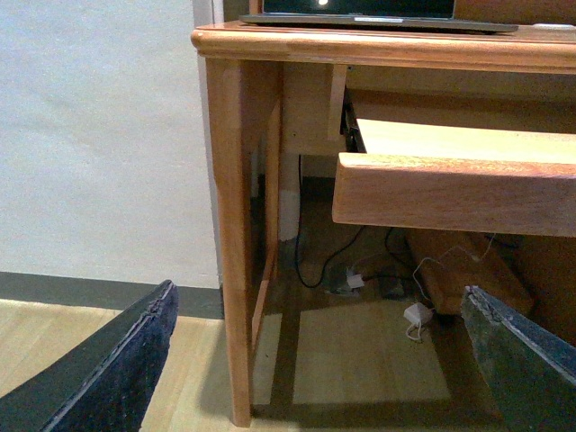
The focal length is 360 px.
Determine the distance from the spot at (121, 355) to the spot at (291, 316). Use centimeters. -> 96
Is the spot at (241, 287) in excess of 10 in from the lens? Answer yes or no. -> Yes
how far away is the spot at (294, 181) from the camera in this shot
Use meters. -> 1.02
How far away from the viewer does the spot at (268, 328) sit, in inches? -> 38
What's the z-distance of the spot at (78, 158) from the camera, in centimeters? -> 75
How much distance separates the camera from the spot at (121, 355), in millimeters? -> 72
